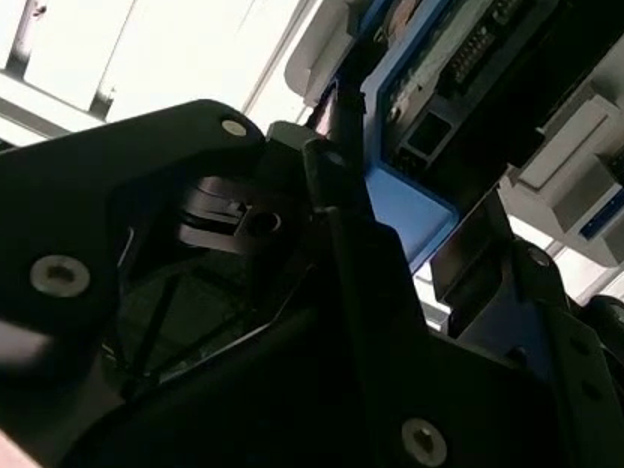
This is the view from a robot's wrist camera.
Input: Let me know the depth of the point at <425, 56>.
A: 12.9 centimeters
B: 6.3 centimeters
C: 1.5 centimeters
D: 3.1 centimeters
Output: A
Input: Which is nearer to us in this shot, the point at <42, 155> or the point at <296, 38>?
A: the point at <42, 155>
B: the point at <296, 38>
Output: A
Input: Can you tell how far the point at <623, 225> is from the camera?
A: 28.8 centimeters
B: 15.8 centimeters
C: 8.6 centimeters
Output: A
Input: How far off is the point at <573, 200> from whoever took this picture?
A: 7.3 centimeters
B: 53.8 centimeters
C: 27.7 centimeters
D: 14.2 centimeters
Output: C
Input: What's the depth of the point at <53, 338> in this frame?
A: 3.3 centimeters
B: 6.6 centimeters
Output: B
